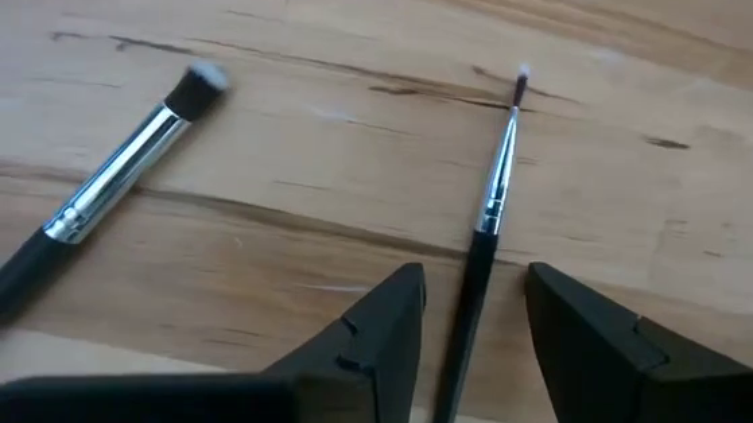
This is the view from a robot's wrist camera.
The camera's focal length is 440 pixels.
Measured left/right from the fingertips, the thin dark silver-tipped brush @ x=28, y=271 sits 103 millimeters to the left.
